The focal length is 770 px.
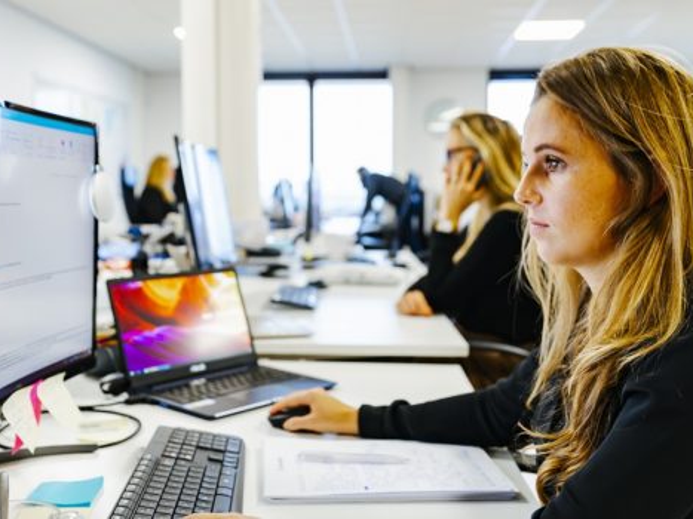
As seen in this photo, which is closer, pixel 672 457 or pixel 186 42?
pixel 672 457

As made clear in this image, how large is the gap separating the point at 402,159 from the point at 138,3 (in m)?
4.09

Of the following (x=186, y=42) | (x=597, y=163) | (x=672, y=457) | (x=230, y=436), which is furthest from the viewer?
(x=186, y=42)

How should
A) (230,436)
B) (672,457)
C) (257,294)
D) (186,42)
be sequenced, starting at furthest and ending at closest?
(186,42)
(257,294)
(230,436)
(672,457)

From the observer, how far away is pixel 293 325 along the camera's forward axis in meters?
1.84

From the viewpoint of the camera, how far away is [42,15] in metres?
6.45

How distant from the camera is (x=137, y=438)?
1088 millimetres

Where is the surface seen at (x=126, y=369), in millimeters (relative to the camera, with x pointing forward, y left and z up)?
(1279, 366, -184)

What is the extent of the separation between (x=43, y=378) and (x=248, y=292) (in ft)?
4.60

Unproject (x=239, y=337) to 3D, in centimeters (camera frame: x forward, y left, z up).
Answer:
(149, 21, -15)

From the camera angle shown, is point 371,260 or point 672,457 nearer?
point 672,457

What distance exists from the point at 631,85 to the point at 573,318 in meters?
0.36

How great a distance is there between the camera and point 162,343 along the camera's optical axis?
1.35 m

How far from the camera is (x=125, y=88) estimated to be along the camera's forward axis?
8.95 m

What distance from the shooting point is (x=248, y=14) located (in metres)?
3.58

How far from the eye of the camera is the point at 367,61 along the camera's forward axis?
8.75 metres

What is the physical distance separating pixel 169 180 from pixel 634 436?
5.61 m

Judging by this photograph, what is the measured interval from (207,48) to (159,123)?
6.53 m

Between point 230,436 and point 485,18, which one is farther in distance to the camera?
point 485,18

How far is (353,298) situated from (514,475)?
4.52ft

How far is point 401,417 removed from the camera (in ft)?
3.74

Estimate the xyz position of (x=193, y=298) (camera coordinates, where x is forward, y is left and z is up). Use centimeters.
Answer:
(145, 29, -7)

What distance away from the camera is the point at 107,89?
8.32 metres
